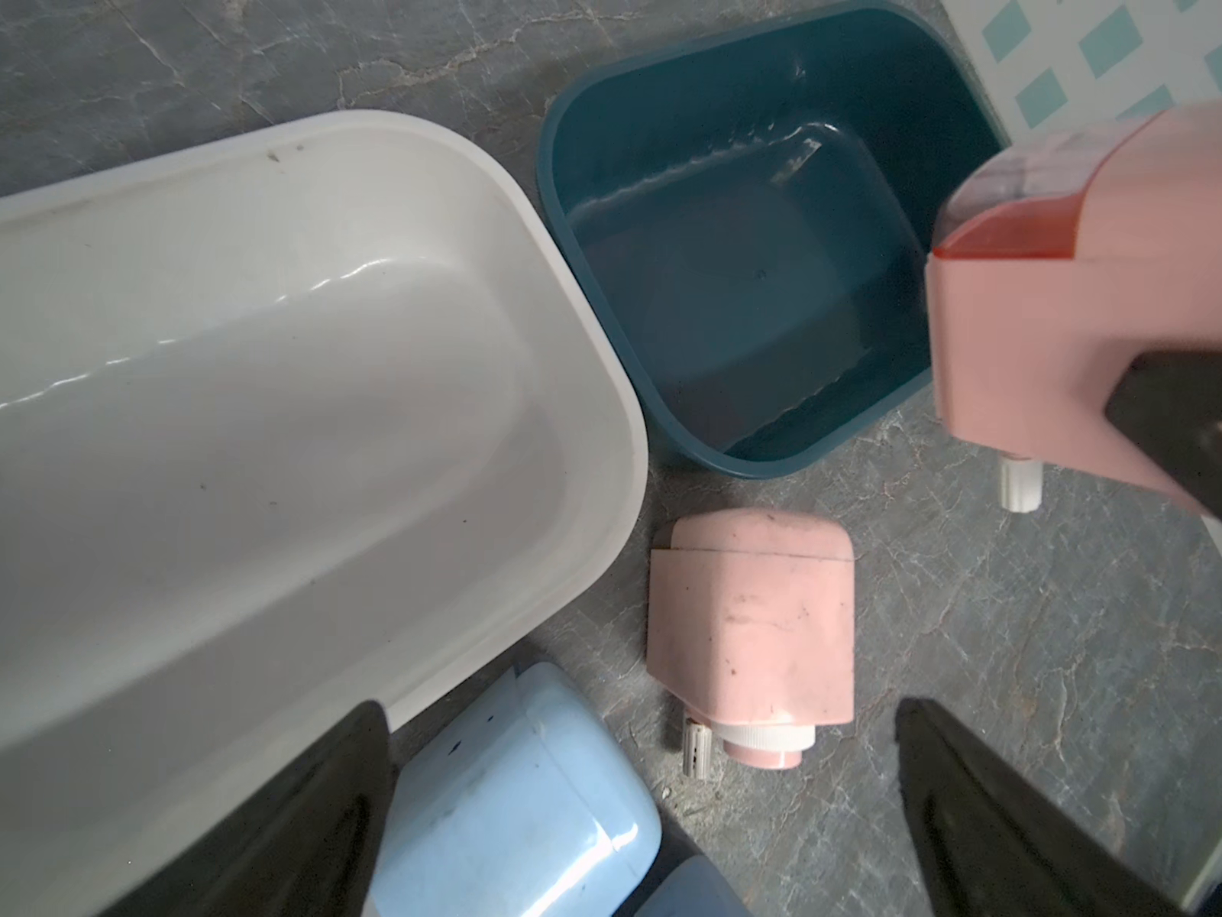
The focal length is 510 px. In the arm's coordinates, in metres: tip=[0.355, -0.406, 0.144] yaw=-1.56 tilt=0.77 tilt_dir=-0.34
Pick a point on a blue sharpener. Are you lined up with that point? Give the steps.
Blue sharpener: pixel (500, 801)
Going straight down, the gripper lands at: (541, 650)
Error right in the image ≈ -0.020 m
Error up in the image ≈ -0.026 m
Image right, in the arm's axes = (cos(yaw), sin(yaw)) = (cos(-1.56), sin(-1.56)) = (0.011, -1.000)
Image up, in the arm's axes = (-sin(yaw), cos(yaw)) = (1.000, 0.011)
Move = error right × image right + error up × image up = -0.020 × (0.011, -1.000) + (-0.026) × (1.000, 0.011) = (-0.026, 0.020) m
Target = tip + move = (0.355, -0.406) + (-0.026, 0.020) = (0.329, -0.386) m
Length of the move = √((-0.026)² + 0.020²) = 0.033 m
Lined up (within 0.02 m)? 0.033 ≥ 0.02, so no
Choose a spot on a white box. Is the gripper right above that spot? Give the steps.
White box: pixel (215, 358)
Going straight down, the gripper lands at: (541, 650)
Error right in the image ≈ -0.128 m
Error up in the image ≈ 0.103 m
Image right, in the arm's axes = (cos(yaw), sin(yaw)) = (cos(-1.56), sin(-1.56)) = (0.011, -1.000)
Image up, in the arm's axes = (-sin(yaw), cos(yaw)) = (1.000, 0.011)
Move = error right × image right + error up × image up = -0.128 × (0.011, -1.000) + 0.103 × (1.000, 0.011) = (0.102, 0.129) m
Target = tip + move = (0.355, -0.406) + (0.102, 0.129) = (0.457, -0.277) m
Length of the move = √(0.102² + 0.129²) = 0.164 m
Lined up (within 0.02 m)? 0.164 ≥ 0.02, so no
